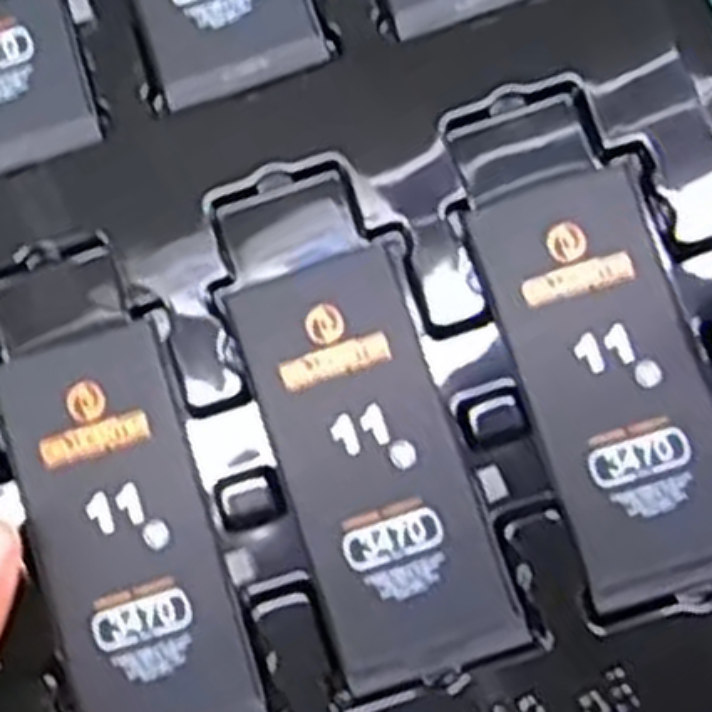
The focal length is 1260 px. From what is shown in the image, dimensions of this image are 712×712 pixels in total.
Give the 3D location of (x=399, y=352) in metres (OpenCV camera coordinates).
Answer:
(0.010, -0.001, 0.312)

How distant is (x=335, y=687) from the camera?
0.30 metres

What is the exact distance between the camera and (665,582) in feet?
1.00

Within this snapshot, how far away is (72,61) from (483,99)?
0.11 m

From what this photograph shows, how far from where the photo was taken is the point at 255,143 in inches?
12.41

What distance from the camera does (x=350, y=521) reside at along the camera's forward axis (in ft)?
1.01

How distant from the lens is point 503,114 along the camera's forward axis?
31.6 centimetres

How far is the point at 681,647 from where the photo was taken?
0.30m

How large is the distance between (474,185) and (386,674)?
0.389 feet

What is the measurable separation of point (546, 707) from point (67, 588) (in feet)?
0.38

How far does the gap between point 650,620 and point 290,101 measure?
151 millimetres

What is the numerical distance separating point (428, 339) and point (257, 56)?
84 mm

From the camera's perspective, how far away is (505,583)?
305 millimetres

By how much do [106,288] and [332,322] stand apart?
5.7cm

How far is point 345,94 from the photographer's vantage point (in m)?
0.32

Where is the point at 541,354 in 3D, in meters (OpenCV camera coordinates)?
(0.045, -0.001, 0.311)

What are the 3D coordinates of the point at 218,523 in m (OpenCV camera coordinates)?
(-0.033, 0.040, 0.308)

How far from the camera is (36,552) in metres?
0.31
